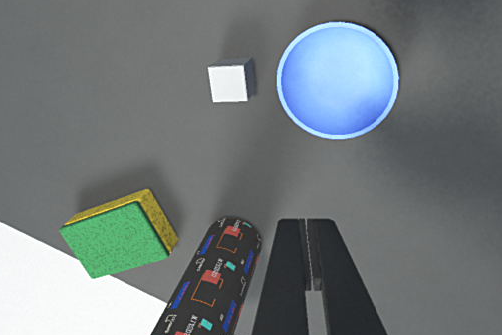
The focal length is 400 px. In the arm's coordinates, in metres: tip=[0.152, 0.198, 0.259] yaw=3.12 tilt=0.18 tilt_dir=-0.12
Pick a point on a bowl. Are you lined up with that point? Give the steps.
Bowl: at (338, 80)
Where the gripper would land: (334, 74)
Gap right in the picture: about 0.003 m
Gap up in the picture: about -0.005 m
Picture right, in the arm's axes = (cos(yaw), sin(yaw)) = (cos(3.12), sin(3.12)) = (-1.000, 0.022)
Picture up, in the arm's axes = (-sin(yaw), cos(yaw)) = (-0.022, -1.000)
Move = gap right * picture right + gap up * picture up = 0.003 * (-1.000, 0.022) + (-0.005) * (-0.022, -1.000) = (-0.003, 0.005) m
Target = tip + move = (0.152, 0.198) + (-0.003, 0.005) = (0.149, 0.203) m
Length of the move = sqrt((-0.003)^2 + 0.005^2) = 0.006 m
Lined up (within 0.02 m)? 0.006 < 0.02, so yes
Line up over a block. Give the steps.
Block: at (232, 79)
Where the gripper would land: (334, 74)
Gap right in the picture: about -0.073 m
Gap up in the picture: about -0.003 m
Picture right, in the arm's axes = (cos(yaw), sin(yaw)) = (cos(3.12), sin(3.12)) = (-1.000, 0.022)
Picture up, in the arm's axes = (-sin(yaw), cos(yaw)) = (-0.022, -1.000)
Move = gap right * picture right + gap up * picture up = -0.073 * (-1.000, 0.022) + (-0.003) * (-0.022, -1.000) = (0.073, 0.001) m
Target = tip + move = (0.152, 0.198) + (0.073, 0.001) = (0.225, 0.199) m
Length of the move = sqrt(0.073^2 + 0.001^2) = 0.073 m
Already lined up (within 0.02 m)? 0.073 >= 0.02, so no
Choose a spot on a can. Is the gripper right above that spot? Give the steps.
Can: at (210, 290)
Where the gripper would land: (334, 74)
Gap right in the picture: about -0.075 m
Gap up in the picture: about -0.142 m
Picture right, in the arm's axes = (cos(yaw), sin(yaw)) = (cos(3.12), sin(3.12)) = (-1.000, 0.022)
Picture up, in the arm's axes = (-sin(yaw), cos(yaw)) = (-0.022, -1.000)
Move = gap right * picture right + gap up * picture up = -0.075 * (-1.000, 0.022) + (-0.142) * (-0.022, -1.000) = (0.078, 0.140) m
Target = tip + move = (0.152, 0.198) + (0.078, 0.140) = (0.230, 0.338) m
Length of the move = sqrt(0.078^2 + 0.140^2) = 0.160 m
Lined up (within 0.02 m)? 0.160 >= 0.02, so no
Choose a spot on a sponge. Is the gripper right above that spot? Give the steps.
Sponge: at (120, 235)
Where the gripper would land: (334, 74)
Gap right in the picture: about -0.184 m
Gap up in the picture: about -0.157 m
Picture right, in the arm's axes = (cos(yaw), sin(yaw)) = (cos(3.12), sin(3.12)) = (-1.000, 0.022)
Picture up, in the arm's axes = (-sin(yaw), cos(yaw)) = (-0.022, -1.000)
Move = gap right * picture right + gap up * picture up = -0.184 * (-1.000, 0.022) + (-0.157) * (-0.022, -1.000) = (0.187, 0.153) m
Target = tip + move = (0.152, 0.198) + (0.187, 0.153) = (0.339, 0.351) m
Length of the move = sqrt(0.187^2 + 0.153^2) = 0.242 m
Lined up (within 0.02 m)? 0.242 >= 0.02, so no
